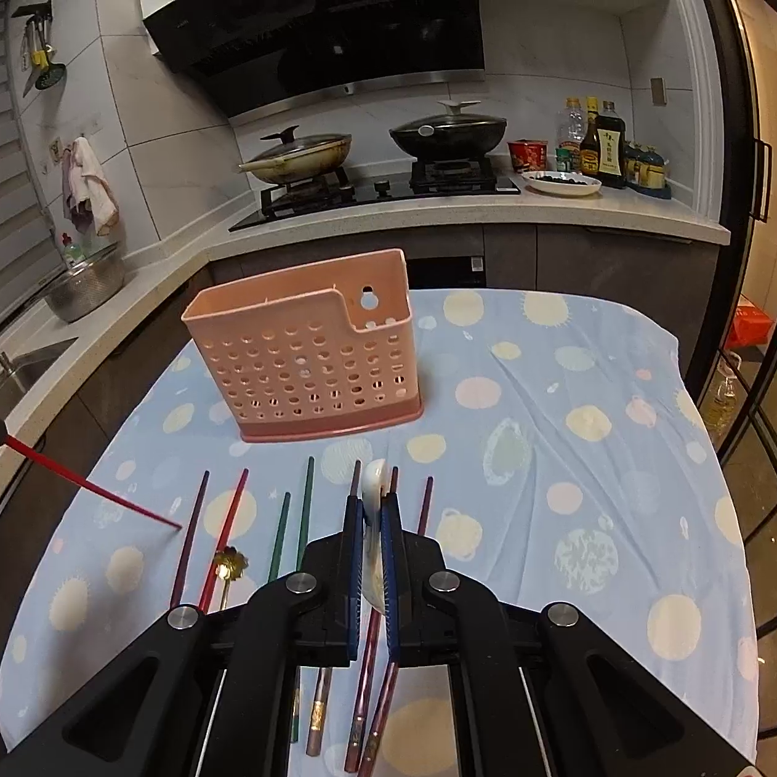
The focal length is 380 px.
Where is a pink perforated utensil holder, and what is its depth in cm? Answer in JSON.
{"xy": [303, 364], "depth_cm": 30.7}
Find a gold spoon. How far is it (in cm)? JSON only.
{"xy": [228, 564], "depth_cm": 26.7}
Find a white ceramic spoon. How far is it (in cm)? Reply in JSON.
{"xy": [372, 487], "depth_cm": 11.5}
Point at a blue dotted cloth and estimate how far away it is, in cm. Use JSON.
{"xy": [556, 431], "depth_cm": 31.5}
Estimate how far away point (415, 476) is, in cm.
31.0
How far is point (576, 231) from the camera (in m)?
0.670
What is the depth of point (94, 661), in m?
0.208
